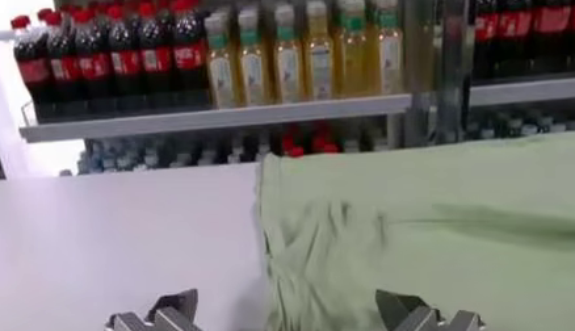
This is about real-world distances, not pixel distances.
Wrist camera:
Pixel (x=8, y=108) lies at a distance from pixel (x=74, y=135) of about 908 millimeters.
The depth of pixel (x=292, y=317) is 250 millimeters.
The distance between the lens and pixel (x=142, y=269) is 290 millimeters.
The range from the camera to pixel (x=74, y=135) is 981 millimeters.
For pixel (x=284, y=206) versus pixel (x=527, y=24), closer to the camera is pixel (x=284, y=206).
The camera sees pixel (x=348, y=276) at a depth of 269 millimeters.
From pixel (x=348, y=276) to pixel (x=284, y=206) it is 103 millimeters.
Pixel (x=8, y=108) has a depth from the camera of 1644 millimeters.
